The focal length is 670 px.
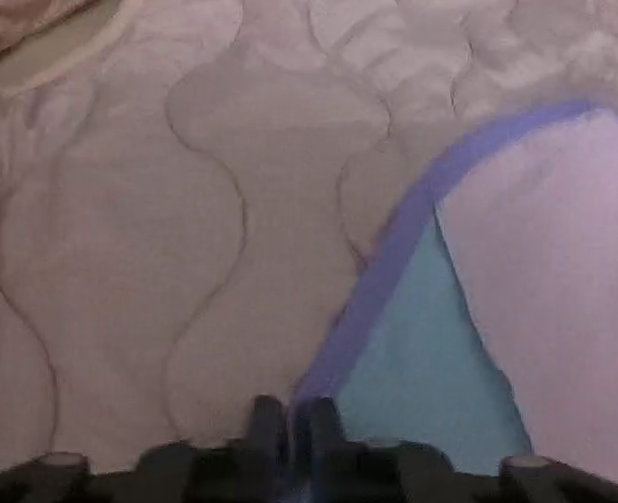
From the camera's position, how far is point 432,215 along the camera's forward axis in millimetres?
220

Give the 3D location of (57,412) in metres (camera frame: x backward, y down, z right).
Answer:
(-0.159, 0.041, -0.064)

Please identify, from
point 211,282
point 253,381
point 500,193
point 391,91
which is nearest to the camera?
point 253,381

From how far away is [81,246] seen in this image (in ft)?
0.65

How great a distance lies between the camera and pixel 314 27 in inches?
11.64

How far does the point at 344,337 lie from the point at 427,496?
103 mm

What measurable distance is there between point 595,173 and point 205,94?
0.517 ft

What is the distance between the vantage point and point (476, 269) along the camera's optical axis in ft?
0.69

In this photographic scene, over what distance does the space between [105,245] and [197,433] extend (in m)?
0.07

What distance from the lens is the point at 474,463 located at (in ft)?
0.54

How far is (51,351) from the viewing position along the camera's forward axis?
0.563ft

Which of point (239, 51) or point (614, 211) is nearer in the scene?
point (614, 211)

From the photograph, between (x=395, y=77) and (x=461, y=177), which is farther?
(x=395, y=77)

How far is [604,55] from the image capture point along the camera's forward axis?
322 mm

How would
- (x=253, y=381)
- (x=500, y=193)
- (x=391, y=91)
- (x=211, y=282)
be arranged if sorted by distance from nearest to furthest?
(x=253, y=381), (x=211, y=282), (x=500, y=193), (x=391, y=91)

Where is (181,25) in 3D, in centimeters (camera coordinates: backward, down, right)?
(-28.8, -10.1, -5.7)

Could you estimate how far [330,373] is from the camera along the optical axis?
179 millimetres

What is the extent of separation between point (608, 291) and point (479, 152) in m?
0.07

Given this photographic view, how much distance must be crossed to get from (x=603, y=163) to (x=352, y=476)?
203 millimetres

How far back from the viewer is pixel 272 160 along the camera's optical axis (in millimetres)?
235

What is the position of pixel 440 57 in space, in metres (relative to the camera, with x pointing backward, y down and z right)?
(-0.294, -0.088, 0.060)

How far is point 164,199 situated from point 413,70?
0.13m

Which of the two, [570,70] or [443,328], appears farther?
[570,70]
